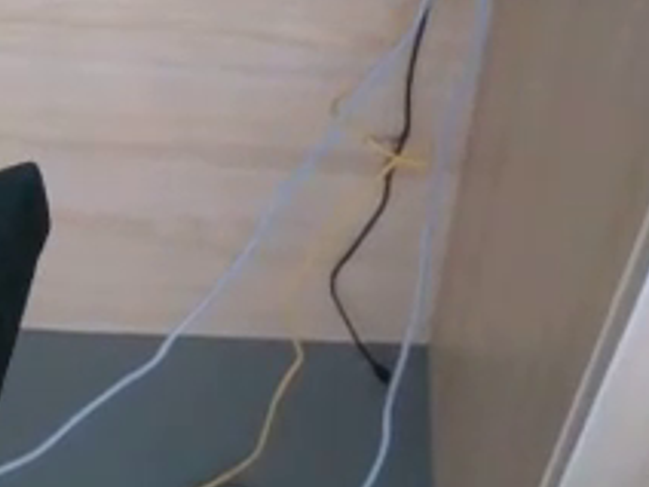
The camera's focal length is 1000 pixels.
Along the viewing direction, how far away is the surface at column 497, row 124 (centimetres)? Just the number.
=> 89.1
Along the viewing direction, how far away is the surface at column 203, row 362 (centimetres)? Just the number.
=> 127.7
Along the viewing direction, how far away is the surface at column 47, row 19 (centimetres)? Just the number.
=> 99.6
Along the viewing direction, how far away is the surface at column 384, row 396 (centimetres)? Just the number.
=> 124.6
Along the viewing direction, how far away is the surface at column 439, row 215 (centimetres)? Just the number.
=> 114.0
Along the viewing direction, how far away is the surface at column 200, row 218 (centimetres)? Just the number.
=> 117.1
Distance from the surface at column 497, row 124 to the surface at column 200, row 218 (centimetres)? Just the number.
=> 40.6
